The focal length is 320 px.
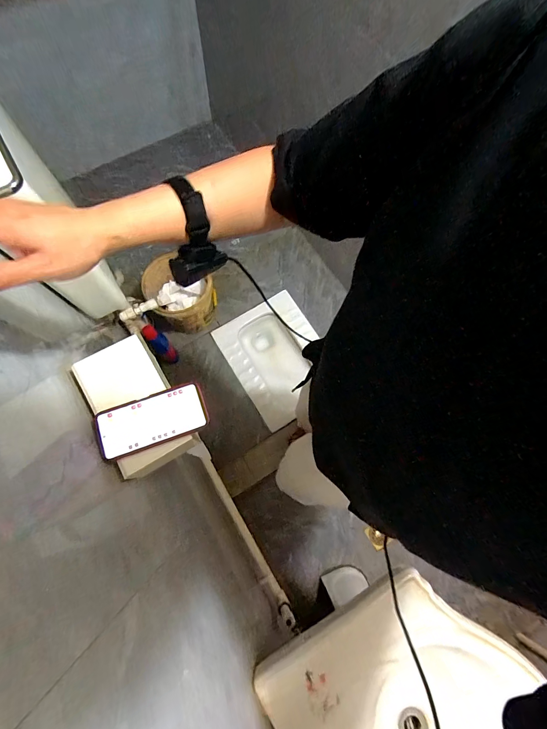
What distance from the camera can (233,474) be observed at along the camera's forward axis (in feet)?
4.029

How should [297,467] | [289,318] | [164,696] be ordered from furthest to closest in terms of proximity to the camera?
[289,318] > [297,467] > [164,696]

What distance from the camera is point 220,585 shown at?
82.1 cm

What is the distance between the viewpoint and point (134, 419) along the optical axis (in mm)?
499

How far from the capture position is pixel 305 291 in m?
1.501

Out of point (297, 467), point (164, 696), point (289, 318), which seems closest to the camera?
point (164, 696)

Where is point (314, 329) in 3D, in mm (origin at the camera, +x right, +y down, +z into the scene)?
(182, -156, 1436)

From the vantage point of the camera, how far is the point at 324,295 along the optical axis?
1.505m

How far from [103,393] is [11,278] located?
310mm

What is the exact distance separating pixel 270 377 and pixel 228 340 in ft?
0.837

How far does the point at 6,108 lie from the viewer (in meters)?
1.183

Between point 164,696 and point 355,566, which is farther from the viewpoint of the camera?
point 355,566

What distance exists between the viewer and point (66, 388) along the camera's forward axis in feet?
1.643

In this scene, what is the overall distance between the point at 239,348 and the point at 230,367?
0.093 m

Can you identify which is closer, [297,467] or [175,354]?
[297,467]

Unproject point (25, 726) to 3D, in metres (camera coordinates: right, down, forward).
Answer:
(-0.156, 0.227, 0.201)

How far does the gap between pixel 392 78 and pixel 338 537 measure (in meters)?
1.408

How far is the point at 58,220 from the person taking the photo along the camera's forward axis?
285 mm

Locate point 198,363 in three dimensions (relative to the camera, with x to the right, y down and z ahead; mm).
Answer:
(-321, -5, 1364)

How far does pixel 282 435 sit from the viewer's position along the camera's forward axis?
133.1 cm

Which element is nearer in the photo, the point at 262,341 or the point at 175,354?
the point at 175,354

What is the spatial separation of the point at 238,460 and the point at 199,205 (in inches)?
41.74

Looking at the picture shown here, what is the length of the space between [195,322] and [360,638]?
1.136m
